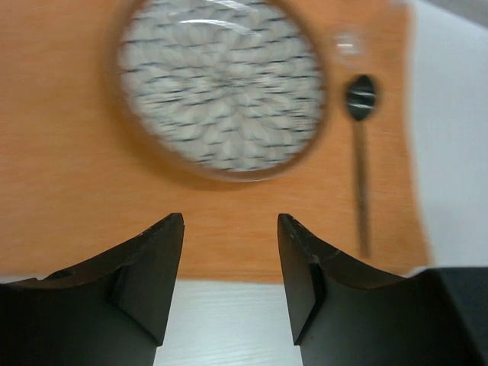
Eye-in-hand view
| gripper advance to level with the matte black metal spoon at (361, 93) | 222 mm. |
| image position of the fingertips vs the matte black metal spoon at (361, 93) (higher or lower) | Lower. |
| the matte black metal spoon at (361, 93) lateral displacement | 142 mm right. |
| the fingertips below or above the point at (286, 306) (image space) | Above. |
